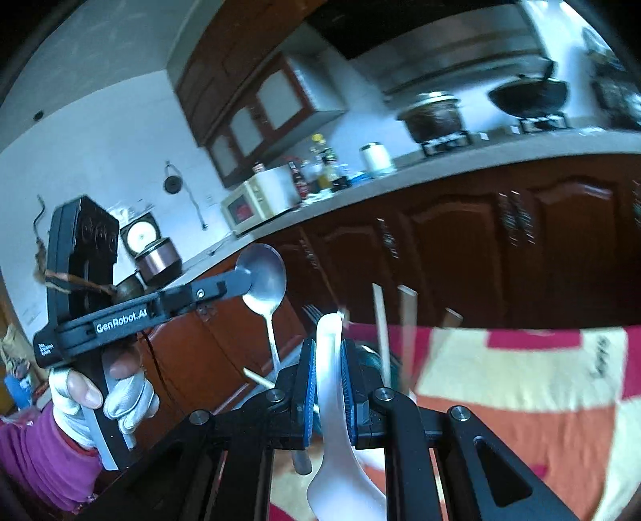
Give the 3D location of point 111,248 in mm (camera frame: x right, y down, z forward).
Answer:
(-181, -31, 153)

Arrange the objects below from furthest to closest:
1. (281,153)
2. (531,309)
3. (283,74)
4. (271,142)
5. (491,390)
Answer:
(281,153), (271,142), (283,74), (531,309), (491,390)

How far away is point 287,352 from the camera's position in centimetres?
144.1

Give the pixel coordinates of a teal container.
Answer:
[373, 357]

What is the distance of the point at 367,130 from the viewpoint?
3.652 feet

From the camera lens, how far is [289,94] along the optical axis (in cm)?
95.2

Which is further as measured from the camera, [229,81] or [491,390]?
[229,81]

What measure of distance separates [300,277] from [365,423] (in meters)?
1.17

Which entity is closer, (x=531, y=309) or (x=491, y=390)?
(x=491, y=390)

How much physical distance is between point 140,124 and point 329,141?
145.9cm

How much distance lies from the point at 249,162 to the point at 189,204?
21.32 inches

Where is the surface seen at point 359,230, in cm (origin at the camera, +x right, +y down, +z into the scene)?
(13.1, -19.0, 84.6)

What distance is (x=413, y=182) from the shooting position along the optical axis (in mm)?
612

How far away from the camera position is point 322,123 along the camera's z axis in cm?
118.1

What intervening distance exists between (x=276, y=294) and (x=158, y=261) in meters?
1.15

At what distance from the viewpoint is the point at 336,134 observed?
4.048 feet

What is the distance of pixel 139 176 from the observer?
48.57 inches

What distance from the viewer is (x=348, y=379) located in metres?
0.09

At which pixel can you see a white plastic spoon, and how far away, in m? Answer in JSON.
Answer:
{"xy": [331, 401], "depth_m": 0.110}
